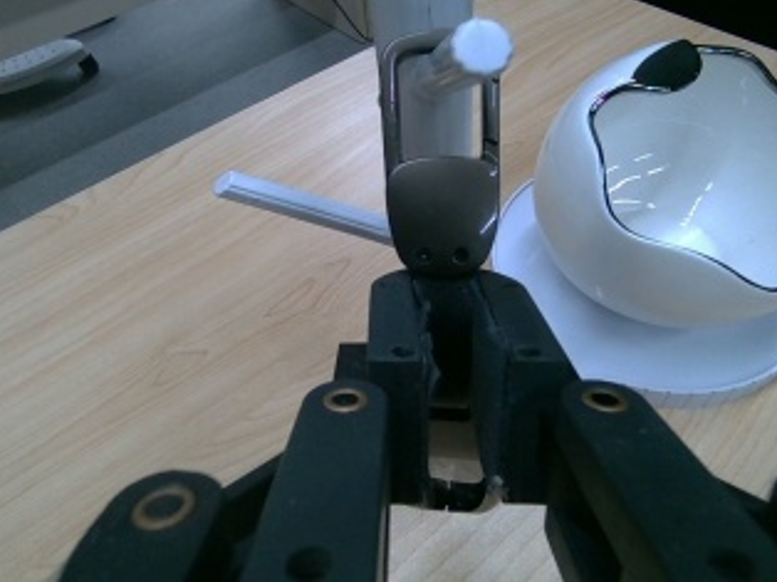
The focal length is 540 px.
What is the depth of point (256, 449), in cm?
25.9
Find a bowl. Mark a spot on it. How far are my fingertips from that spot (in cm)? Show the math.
Where the fingertips would meet: at (434, 320), depth: about 11.4 cm
Bowl: at (691, 179), depth: about 28.5 cm
Forward = object depth - fingertip depth = 28.5 - 11.4 = 17.1 cm
Right of the fingertips: about 15.2 cm
Down from the fingertips: about -6.4 cm
Distance = sqrt(forward^2 + right^2 + down^2) = sqrt(17.1^2 + 15.2^2 + (-6.4)^2) = 23.8 cm
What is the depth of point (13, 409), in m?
0.284
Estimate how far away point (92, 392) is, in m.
0.286
